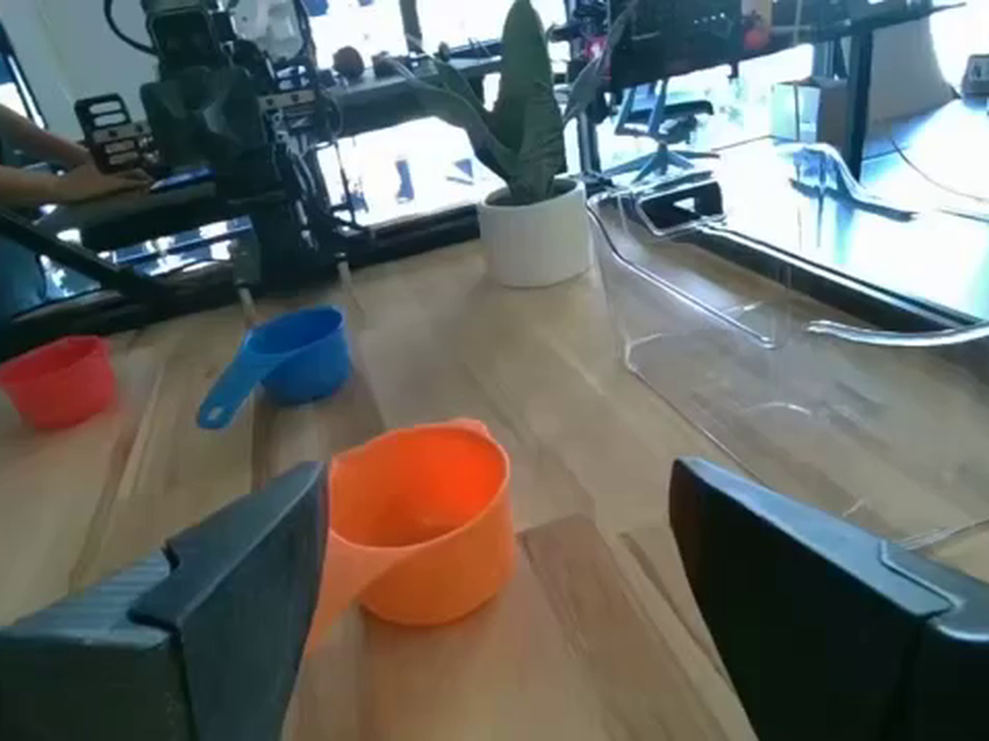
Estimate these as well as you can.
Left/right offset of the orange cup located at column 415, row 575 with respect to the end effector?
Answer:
22 mm to the left.
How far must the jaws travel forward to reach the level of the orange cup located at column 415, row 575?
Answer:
Around 120 mm.
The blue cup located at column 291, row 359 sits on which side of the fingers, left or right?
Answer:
Left.
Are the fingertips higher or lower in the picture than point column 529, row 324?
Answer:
Lower.
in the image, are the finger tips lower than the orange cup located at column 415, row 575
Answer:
No.
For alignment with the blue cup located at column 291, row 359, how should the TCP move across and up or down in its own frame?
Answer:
115 mm to the left, 96 mm down.
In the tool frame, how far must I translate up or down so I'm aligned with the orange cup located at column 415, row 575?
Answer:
109 mm down.
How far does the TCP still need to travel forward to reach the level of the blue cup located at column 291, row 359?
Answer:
Around 335 mm.
